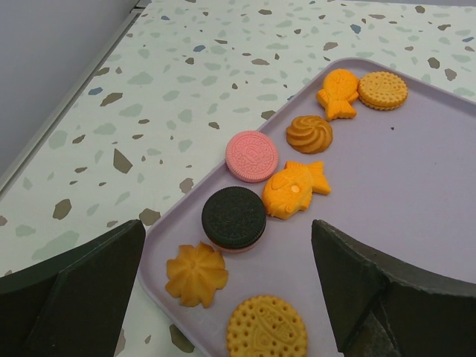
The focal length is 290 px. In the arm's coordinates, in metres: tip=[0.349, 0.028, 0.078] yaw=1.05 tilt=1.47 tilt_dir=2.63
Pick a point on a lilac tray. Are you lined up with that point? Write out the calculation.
Lilac tray: pixel (400, 165)
Going straight down, the gripper lands at: (236, 270)
Gap right in the image ≈ 0.138 m
Gap up in the image ≈ 0.085 m
Image right, in the arm's axes = (cos(yaw), sin(yaw)) = (cos(1.05), sin(1.05)) = (0.498, 0.867)
Image up, in the arm's axes = (-sin(yaw), cos(yaw)) = (-0.867, 0.498)
Move = gap right × image right + gap up × image up = 0.138 × (0.498, 0.867) + 0.085 × (-0.867, 0.498) = (-0.005, 0.162) m
New position = tip + move = (0.349, 0.028) + (-0.005, 0.162) = (0.344, 0.190) m
Distance to move = √((-0.005)² + 0.162²) = 0.162 m
Lined up (within 0.02 m)? 0.162 ≥ 0.02, so no
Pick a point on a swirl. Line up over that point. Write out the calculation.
Swirl: pixel (309, 133)
Going straight down, the gripper lands at: (236, 270)
Gap right in the image ≈ 0.064 m
Gap up in the image ≈ 0.110 m
Image right, in the arm's axes = (cos(yaw), sin(yaw)) = (cos(1.05), sin(1.05)) = (0.498, 0.867)
Image up, in the arm's axes = (-sin(yaw), cos(yaw)) = (-0.867, 0.498)
Move = gap right × image right + gap up × image up = 0.064 × (0.498, 0.867) + 0.110 × (-0.867, 0.498) = (-0.063, 0.110) m
New position = tip + move = (0.349, 0.028) + (-0.063, 0.110) = (0.286, 0.138) m
Distance to move = √((-0.063)² + 0.110²) = 0.127 m
Lined up to begin with (within 0.02 m)? 0.127 ≥ 0.02, so no
